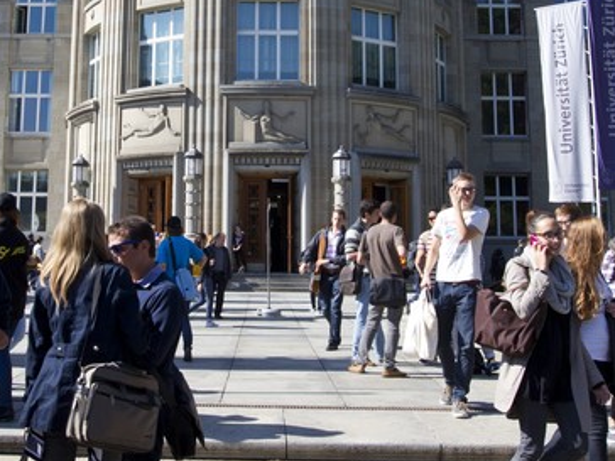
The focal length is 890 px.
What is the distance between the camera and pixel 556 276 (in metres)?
5.32

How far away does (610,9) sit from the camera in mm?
18706

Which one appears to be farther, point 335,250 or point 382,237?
point 335,250

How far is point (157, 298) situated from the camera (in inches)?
158

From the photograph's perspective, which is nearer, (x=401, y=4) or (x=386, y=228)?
(x=386, y=228)

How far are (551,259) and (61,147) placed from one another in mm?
28421

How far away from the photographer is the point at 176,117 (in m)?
26.1

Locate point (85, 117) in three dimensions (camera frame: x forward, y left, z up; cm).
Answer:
(2861, 733, 373)

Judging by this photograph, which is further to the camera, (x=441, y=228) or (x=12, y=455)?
(x=441, y=228)

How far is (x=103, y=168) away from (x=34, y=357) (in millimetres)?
23766

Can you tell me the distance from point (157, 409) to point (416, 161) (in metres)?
24.1

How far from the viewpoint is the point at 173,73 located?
26.8 metres

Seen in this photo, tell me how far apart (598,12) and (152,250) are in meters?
16.4

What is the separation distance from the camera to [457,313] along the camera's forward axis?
833 centimetres

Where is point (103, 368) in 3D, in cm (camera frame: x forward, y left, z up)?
(373, 85, -57)

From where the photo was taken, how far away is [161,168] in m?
26.5

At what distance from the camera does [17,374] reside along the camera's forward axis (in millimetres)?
9991

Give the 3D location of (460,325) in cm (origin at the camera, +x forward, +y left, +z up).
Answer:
(821, -135, -83)

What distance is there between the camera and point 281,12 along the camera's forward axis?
26.8m

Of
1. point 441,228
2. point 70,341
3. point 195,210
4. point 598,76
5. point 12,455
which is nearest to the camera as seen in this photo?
point 70,341

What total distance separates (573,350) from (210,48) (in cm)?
2205

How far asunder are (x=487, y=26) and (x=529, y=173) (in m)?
5.92

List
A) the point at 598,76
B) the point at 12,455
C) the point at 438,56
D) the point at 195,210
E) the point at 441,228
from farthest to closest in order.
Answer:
the point at 438,56
the point at 195,210
the point at 598,76
the point at 441,228
the point at 12,455
